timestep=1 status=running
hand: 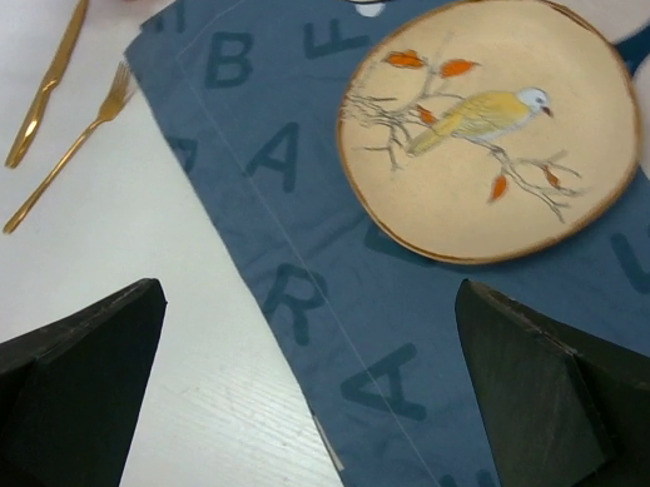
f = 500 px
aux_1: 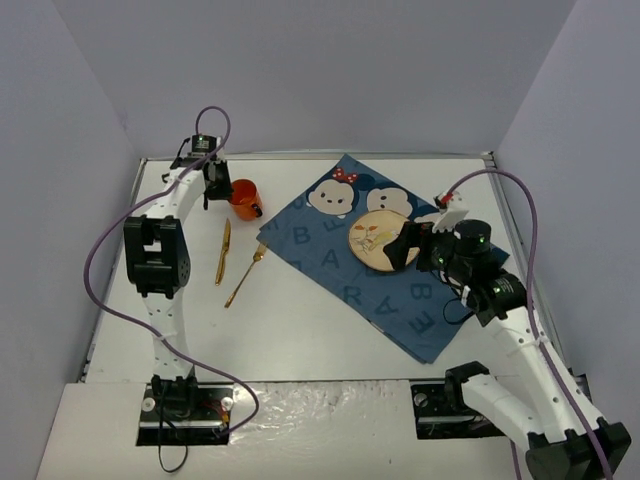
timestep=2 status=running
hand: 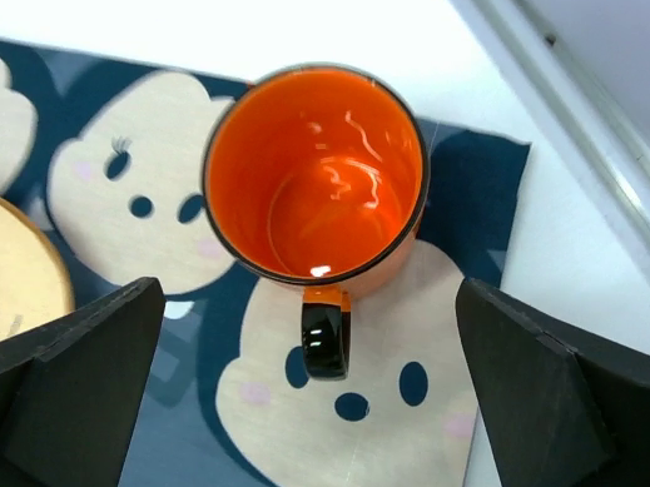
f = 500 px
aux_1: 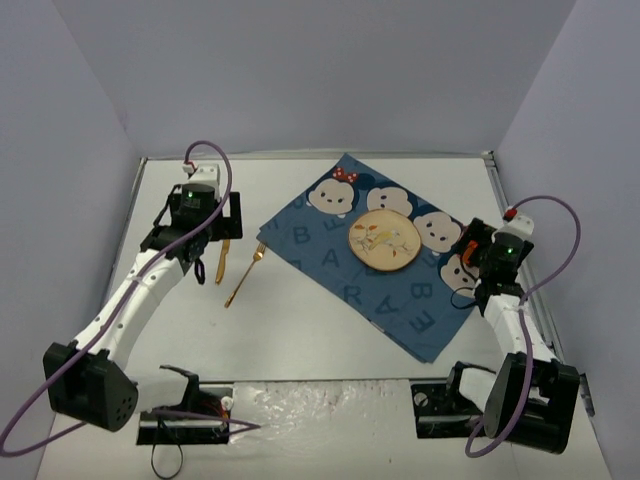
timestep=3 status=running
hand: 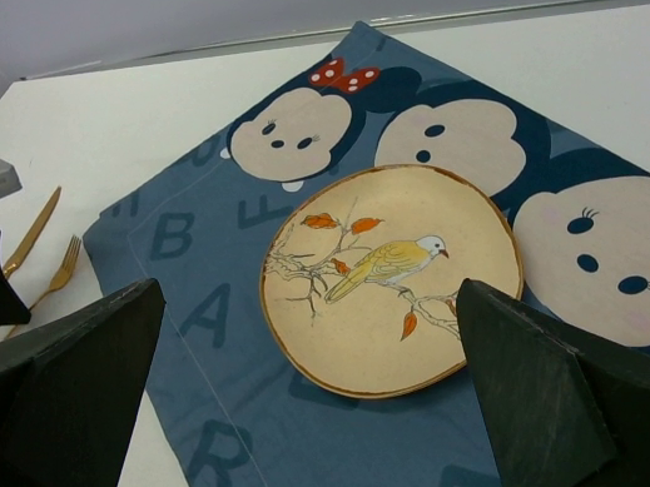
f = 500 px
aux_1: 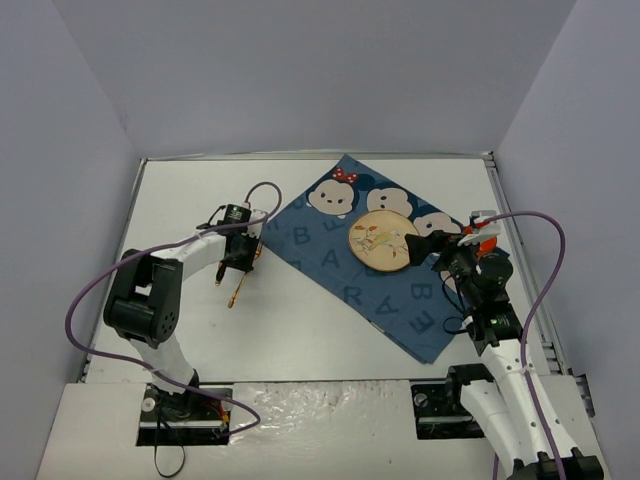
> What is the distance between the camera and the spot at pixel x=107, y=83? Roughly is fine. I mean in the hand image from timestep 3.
0.73 meters
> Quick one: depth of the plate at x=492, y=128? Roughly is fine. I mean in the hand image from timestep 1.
0.36 meters
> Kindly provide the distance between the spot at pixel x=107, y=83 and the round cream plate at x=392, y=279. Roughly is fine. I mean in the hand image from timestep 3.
0.58 meters
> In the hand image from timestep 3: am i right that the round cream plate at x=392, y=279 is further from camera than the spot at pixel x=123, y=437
yes
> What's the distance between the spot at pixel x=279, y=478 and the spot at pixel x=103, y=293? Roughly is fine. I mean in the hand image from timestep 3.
0.27 meters
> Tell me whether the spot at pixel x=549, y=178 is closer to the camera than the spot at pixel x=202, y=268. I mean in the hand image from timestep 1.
yes
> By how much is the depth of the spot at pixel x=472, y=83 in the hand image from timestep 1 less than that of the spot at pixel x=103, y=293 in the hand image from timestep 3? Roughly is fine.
0.12 meters
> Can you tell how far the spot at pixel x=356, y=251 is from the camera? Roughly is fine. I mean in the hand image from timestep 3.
0.41 meters
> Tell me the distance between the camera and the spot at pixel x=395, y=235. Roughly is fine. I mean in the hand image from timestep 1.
0.35 meters
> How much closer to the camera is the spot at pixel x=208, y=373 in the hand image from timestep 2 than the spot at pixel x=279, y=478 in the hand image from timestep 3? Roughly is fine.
0.09 meters
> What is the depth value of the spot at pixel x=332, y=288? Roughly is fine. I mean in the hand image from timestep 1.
0.38 meters
